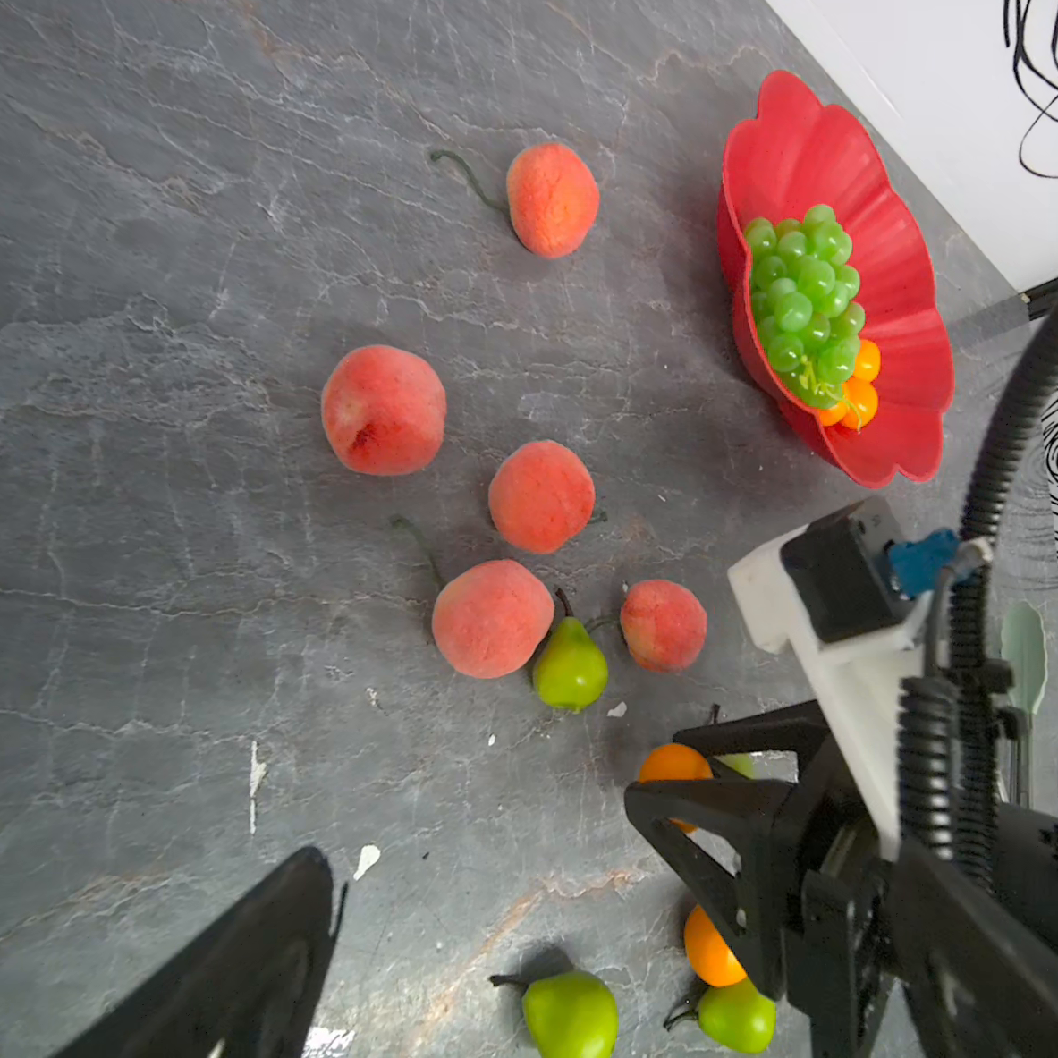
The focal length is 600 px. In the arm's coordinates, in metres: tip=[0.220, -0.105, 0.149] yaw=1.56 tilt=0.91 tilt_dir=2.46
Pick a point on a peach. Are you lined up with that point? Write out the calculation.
Peach: pixel (385, 400)
Going straight down, the gripper lands at: (343, 762)
Error right in the image ≈ -0.006 m (measured parallel to the ground, though from here the point appears right of the landing spot)
Error up in the image ≈ 0.109 m
Image right, in the arm's axes = (cos(yaw), sin(yaw)) = (cos(1.56), sin(1.56)) = (0.011, 1.000)
Image up, in the arm's axes = (-sin(yaw), cos(yaw)) = (-1.000, 0.011)
Move = error right × image right + error up × image up = -0.006 × (0.011, 1.000) + 0.109 × (-1.000, 0.011) = (-0.109, -0.005) m
Target = tip + move = (0.220, -0.105) + (-0.109, -0.005) = (0.111, -0.110) m
Distance to move = √((-0.109)² + (-0.005)²) = 0.109 m
Lined up (within 0.02 m)? 0.109 ≥ 0.02, so no
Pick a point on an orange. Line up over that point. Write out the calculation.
Orange: pixel (867, 396)
Going straight down, the gripper lands at: (343, 762)
Error right in the image ≈ 0.315 m
Error up in the image ≈ 0.195 m
Image right, in the arm's axes = (cos(yaw), sin(yaw)) = (cos(1.56), sin(1.56)) = (0.011, 1.000)
Image up, in the arm's axes = (-sin(yaw), cos(yaw)) = (-1.000, 0.011)
Move = error right × image right + error up × image up = 0.315 × (0.011, 1.000) + 0.195 × (-1.000, 0.011) = (-0.192, 0.317) m
Target = tip + move = (0.220, -0.105) + (-0.192, 0.317) = (0.028, 0.212) m
Distance to move = √((-0.192)² + 0.317²) = 0.371 m
Lined up before the move (within 0.02 m)? 0.371 ≥ 0.02, so no
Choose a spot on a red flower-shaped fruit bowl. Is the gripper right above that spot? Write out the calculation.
Red flower-shaped fruit bowl: pixel (802, 157)
Going straight down, the gripper lands at: (343, 762)
Error right in the image ≈ 0.262 m
Error up in the image ≈ 0.347 m
Image right, in the arm's axes = (cos(yaw), sin(yaw)) = (cos(1.56), sin(1.56)) = (0.011, 1.000)
Image up, in the arm's axes = (-sin(yaw), cos(yaw)) = (-1.000, 0.011)
Move = error right × image right + error up × image up = 0.262 × (0.011, 1.000) + 0.347 × (-1.000, 0.011) = (-0.344, 0.266) m
Target = tip + move = (0.220, -0.105) + (-0.344, 0.266) = (-0.124, 0.161) m
Distance to move = √((-0.344)² + 0.266²) = 0.435 m
Lined up (within 0.02 m)? 0.435 ≥ 0.02, so no
